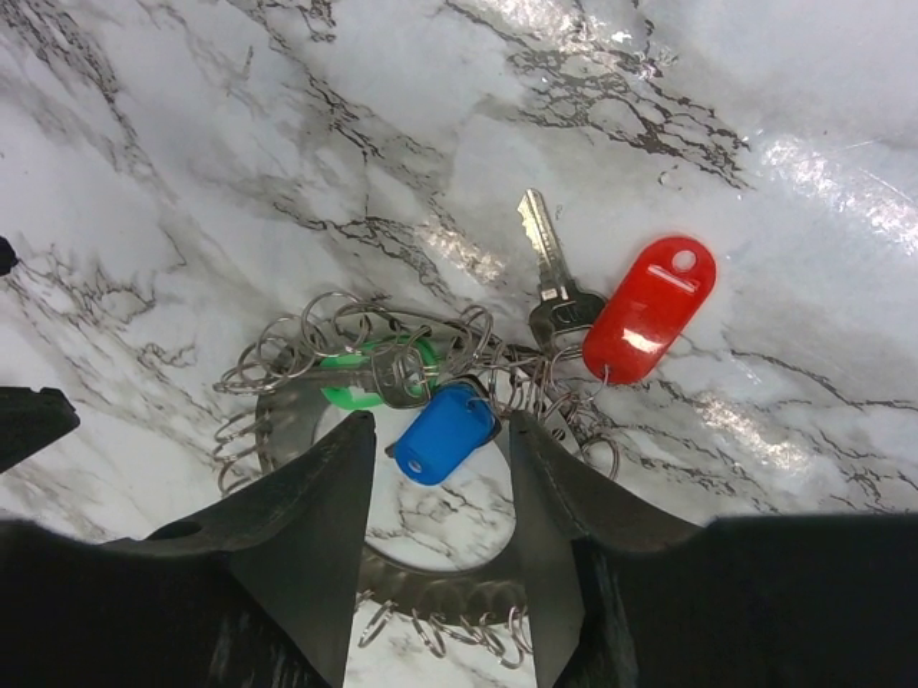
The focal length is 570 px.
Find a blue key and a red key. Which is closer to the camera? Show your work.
Blue key: pixel (456, 422), depth: about 19.0 cm
Red key: pixel (670, 278), depth: about 15.5 cm
Compare the depths: 15.5 < 19.0
Answer: red key
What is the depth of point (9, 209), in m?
0.237
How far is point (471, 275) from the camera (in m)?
0.178
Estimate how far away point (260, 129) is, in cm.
18.4
